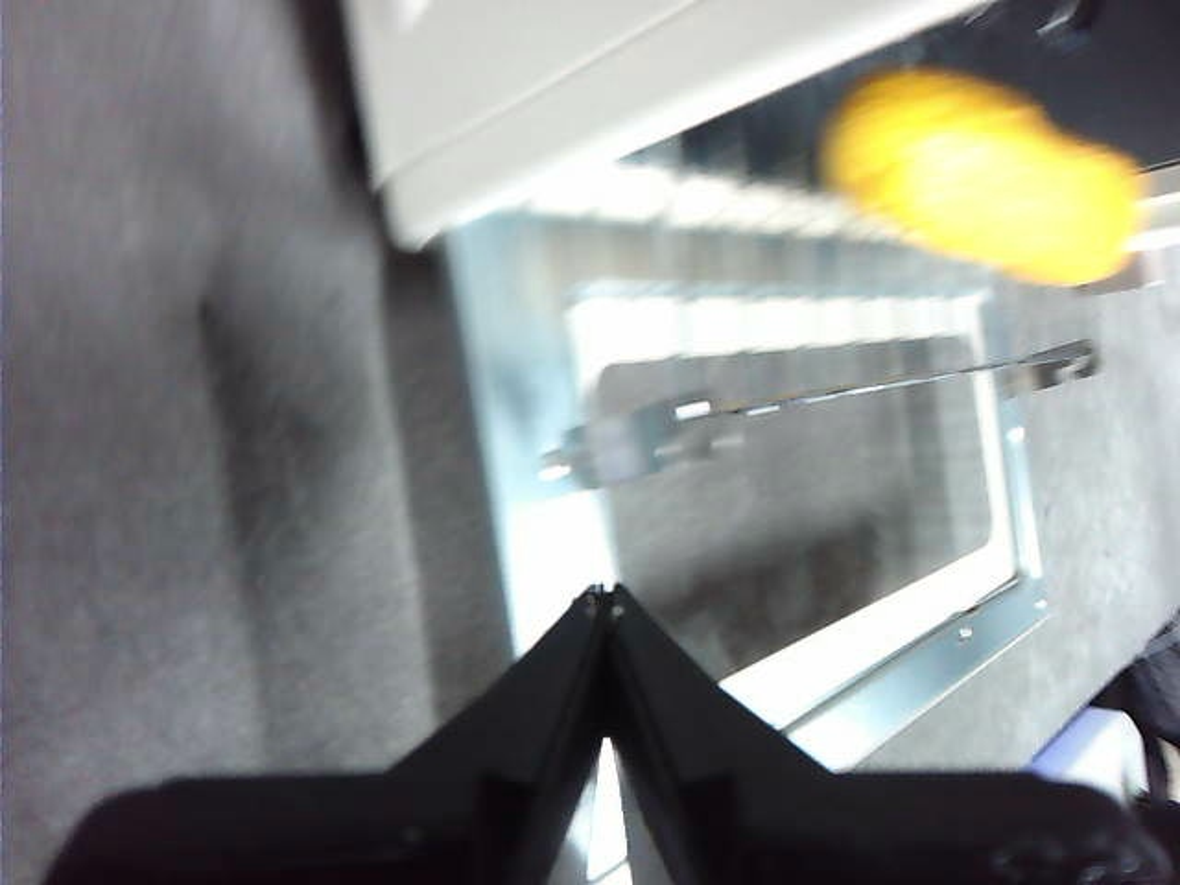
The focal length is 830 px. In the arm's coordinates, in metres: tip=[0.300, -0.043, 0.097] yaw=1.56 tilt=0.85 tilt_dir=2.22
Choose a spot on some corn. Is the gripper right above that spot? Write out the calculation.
Corn: at (981, 176)
Spot straight below the gripper: (343, 613)
Error right in the picture ≈ 0.151 m
Error up in the picture ≈ 0.121 m
Picture right, in the arm's axes = (cos(yaw), sin(yaw)) = (cos(1.56), sin(1.56)) = (0.011, 1.000)
Picture up, in the arm's axes = (-sin(yaw), cos(yaw)) = (-1.000, 0.011)
Move = error right × picture right + error up × picture up = 0.151 × (0.011, 1.000) + 0.121 × (-1.000, 0.011) = (-0.119, 0.152) m
Target = tip + move = (0.300, -0.043) + (-0.119, 0.152) = (0.181, 0.109) m
Distance to move = √((-0.119)² + 0.152²) = 0.193 m
Lined up (within 0.02 m)? 0.193 ≥ 0.02, so no
